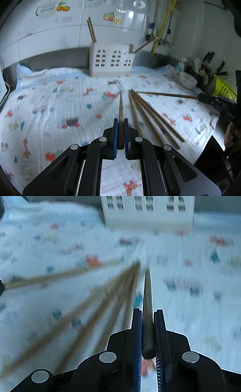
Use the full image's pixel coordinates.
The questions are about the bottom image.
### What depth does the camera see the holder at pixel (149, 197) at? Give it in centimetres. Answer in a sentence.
Measured from the camera, the holder at pixel (149, 197) is 37.2 centimetres away.

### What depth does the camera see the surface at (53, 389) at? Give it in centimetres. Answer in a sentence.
Measured from the camera, the surface at (53, 389) is 7.1 centimetres away.

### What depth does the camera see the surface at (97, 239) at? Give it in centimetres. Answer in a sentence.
Measured from the camera, the surface at (97, 239) is 42.2 centimetres away.

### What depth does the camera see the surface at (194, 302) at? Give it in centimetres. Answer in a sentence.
Measured from the camera, the surface at (194, 302) is 26.7 centimetres away.

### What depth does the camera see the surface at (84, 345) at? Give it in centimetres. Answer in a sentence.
Measured from the camera, the surface at (84, 345) is 23.9 centimetres away.

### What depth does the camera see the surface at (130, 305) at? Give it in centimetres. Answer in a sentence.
Measured from the camera, the surface at (130, 305) is 27.5 centimetres away.

